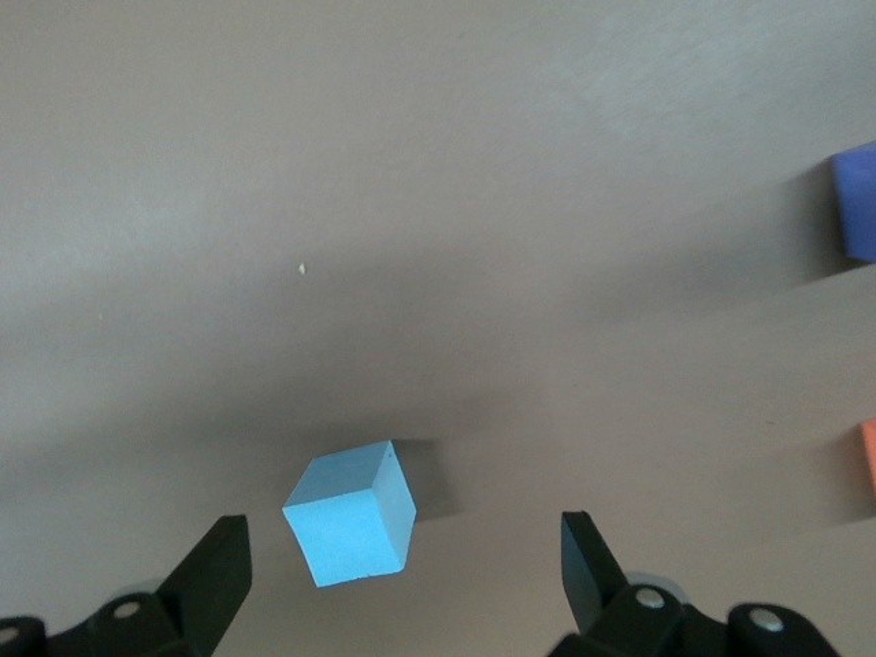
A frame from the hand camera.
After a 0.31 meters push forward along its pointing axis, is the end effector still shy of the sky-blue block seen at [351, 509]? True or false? false
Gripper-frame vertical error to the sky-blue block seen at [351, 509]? 0.059 meters down
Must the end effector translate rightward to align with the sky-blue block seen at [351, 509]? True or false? false
